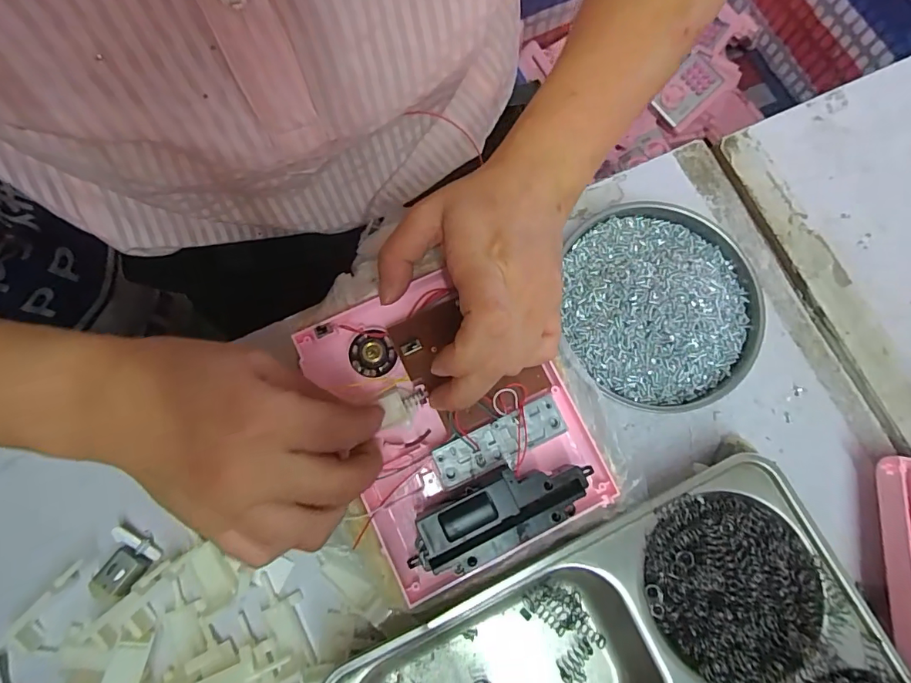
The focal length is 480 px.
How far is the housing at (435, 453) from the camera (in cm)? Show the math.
Edge pixels: (373, 297), (505, 558)
Real span ~ 16.4 cm
Span in pixels = sqrt((505 - 373)**2 + (558 - 297)**2) = 292 px
Distance = focal length * real span / span in pixels = 480 * 16.4 / 292 = 27.0 cm
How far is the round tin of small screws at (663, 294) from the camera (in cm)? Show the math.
Edge pixels: (663, 203), (663, 411)
Real span ~ 13.5 cm
Span in pixels = 411 - 203 = 208 px
Distance = focal length * real span / span in pixels = 480 * 13.5 / 208 = 31.2 cm
